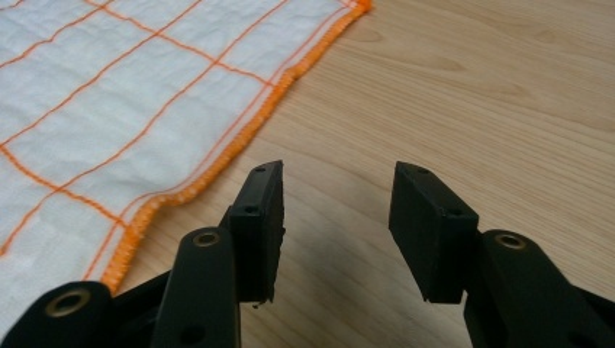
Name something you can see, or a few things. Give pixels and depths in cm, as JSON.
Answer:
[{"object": "cloth", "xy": [109, 109], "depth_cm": 15.4}]

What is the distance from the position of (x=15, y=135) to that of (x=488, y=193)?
0.22 metres

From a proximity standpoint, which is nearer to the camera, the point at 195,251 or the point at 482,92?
the point at 195,251

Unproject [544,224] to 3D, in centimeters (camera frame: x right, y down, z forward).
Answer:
(10.0, 2.1, 13.2)

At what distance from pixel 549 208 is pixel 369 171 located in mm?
79

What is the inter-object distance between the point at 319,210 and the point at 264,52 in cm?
10.2

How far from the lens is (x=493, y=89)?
0.564 ft

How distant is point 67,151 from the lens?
0.14 m

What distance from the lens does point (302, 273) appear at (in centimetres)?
11.8

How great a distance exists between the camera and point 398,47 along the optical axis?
0.615ft

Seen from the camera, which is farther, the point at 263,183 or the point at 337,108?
the point at 337,108

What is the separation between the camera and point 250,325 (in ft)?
0.35

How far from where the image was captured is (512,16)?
208mm

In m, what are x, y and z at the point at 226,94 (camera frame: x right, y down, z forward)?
(-0.041, -0.041, 0.162)

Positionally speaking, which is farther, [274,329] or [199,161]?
[199,161]

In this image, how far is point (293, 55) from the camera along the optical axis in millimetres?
179

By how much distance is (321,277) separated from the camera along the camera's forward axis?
11.7 cm

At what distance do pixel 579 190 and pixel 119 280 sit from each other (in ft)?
0.64
